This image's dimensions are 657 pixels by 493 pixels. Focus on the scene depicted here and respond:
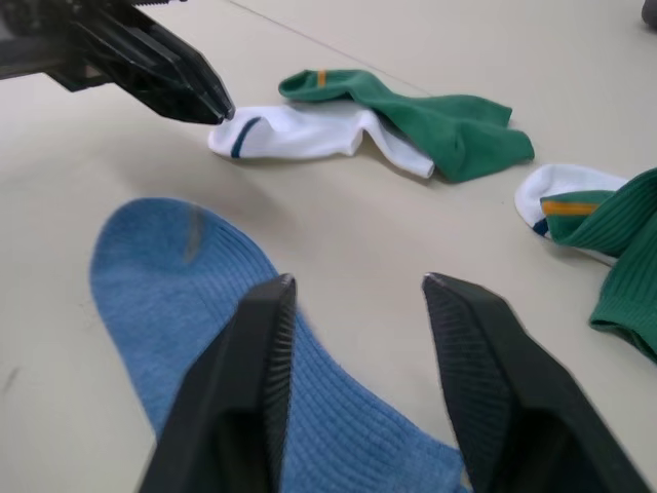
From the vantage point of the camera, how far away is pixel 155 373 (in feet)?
0.582

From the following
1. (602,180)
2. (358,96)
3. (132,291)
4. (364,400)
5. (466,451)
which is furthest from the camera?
(358,96)

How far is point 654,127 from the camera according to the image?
299mm

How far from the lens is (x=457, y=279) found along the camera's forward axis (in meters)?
0.091

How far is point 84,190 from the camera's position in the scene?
0.281 metres

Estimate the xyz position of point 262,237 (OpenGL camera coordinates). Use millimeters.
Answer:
(-39, 4, -239)

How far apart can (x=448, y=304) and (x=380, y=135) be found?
21.3 centimetres

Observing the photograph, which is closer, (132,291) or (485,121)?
(132,291)

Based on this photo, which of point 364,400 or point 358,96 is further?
point 358,96

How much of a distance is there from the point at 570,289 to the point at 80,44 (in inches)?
10.56

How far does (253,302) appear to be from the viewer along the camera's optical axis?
76 millimetres

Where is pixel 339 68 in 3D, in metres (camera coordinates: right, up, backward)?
(0.011, 0.169, -0.383)

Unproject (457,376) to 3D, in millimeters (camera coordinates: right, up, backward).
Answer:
(25, -26, -78)

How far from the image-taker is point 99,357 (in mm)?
190

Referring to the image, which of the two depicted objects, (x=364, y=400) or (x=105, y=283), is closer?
(x=364, y=400)

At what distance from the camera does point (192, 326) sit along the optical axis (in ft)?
0.621

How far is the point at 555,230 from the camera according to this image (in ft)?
0.713

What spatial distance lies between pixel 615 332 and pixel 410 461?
4.76 inches

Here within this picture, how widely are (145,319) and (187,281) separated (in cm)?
2.7

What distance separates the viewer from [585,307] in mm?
198

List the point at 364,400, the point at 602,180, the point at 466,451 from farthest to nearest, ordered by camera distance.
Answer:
the point at 602,180
the point at 364,400
the point at 466,451

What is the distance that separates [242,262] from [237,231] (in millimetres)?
21

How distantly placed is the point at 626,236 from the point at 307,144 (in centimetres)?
20.2
